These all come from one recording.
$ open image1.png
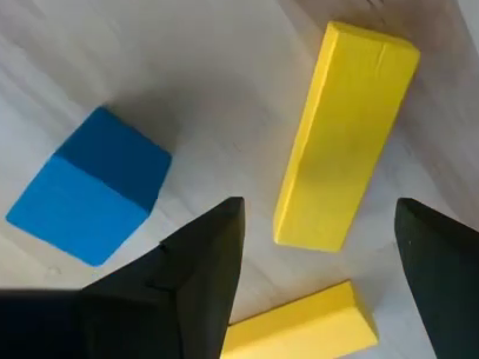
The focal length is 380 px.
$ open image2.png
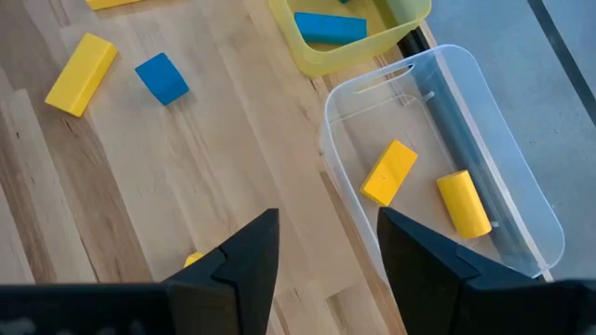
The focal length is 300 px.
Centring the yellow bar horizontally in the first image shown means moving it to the left.
